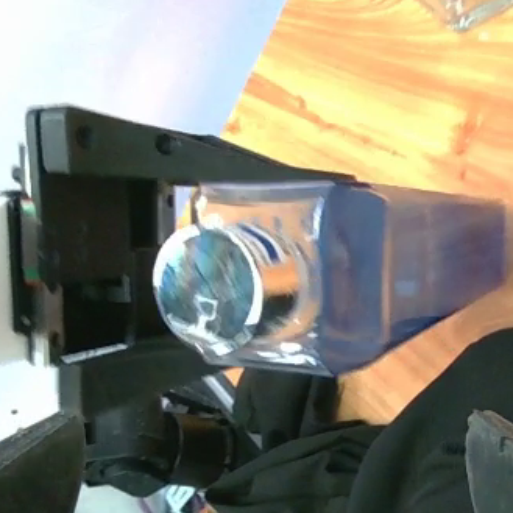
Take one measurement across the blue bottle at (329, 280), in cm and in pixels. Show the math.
True size ≈ 5.7 cm
Edges: (329, 183), (329, 375)
Size in the image = 375 - 183 = 192 px
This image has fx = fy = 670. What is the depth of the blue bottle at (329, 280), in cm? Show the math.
Distance from the camera = focal length × true size / size in the image = 670 × 5.7 / 192 = 19.9 cm
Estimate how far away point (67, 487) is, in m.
0.137
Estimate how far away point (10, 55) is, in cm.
64.2
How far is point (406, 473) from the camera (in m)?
0.430
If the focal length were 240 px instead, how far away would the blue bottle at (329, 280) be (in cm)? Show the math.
Distance from the camera = focal length × true size / size in the image = 240 × 5.7 / 192 = 7.1 cm
